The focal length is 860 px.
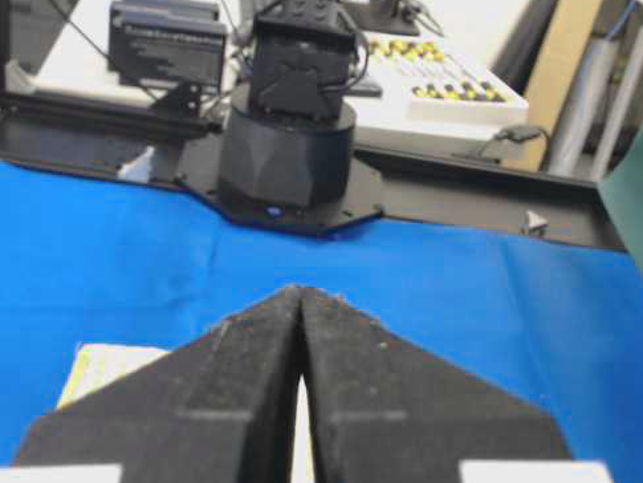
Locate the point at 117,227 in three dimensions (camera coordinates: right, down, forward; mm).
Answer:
(-179, -12, 757)

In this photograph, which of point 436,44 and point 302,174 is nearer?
point 302,174

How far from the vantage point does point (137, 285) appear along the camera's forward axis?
26.86 inches

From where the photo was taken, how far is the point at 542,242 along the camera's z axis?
0.884 m

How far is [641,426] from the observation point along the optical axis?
633 millimetres

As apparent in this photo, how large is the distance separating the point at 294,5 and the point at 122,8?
1.429ft

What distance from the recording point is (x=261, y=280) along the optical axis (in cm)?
71.9

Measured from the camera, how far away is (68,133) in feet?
3.061

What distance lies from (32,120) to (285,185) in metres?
0.335

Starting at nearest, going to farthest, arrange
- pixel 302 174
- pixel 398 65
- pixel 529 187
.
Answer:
pixel 302 174
pixel 529 187
pixel 398 65

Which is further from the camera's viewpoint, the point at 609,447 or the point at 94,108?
the point at 94,108

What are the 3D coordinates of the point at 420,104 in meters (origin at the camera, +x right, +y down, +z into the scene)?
(0.134, -0.185, 1.174)

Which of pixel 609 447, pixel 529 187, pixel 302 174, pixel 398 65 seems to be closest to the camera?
pixel 609 447

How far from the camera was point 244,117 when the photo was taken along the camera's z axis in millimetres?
772

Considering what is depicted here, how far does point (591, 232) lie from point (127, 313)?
21.01 inches

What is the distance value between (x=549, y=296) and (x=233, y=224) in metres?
0.296

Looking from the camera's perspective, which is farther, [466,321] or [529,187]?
[529,187]

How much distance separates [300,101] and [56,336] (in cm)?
29.1

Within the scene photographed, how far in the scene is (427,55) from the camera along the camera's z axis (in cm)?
141.6

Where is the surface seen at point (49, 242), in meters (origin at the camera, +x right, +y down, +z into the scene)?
(-0.227, 0.001, 0.718)

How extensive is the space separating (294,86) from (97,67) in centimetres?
48.2

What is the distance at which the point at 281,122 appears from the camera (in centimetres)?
76.5

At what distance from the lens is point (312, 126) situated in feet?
2.535
